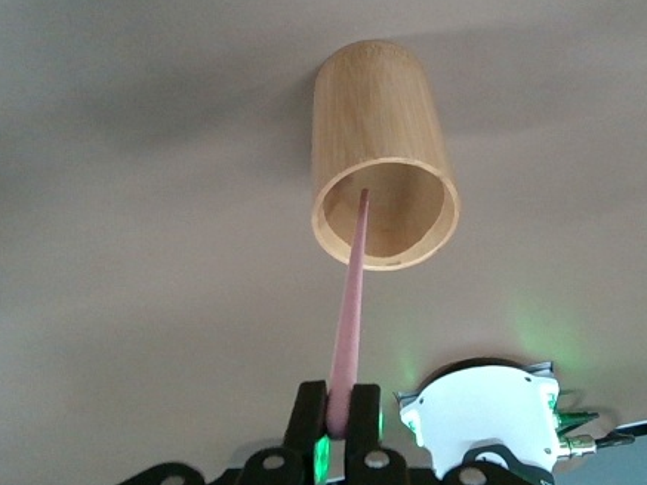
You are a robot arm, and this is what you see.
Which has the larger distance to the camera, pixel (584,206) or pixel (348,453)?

pixel (584,206)

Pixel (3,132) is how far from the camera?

41.7cm

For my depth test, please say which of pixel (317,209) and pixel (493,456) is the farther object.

pixel (493,456)

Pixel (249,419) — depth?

72.4cm

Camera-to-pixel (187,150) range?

42.8cm

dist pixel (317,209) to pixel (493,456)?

39.4cm

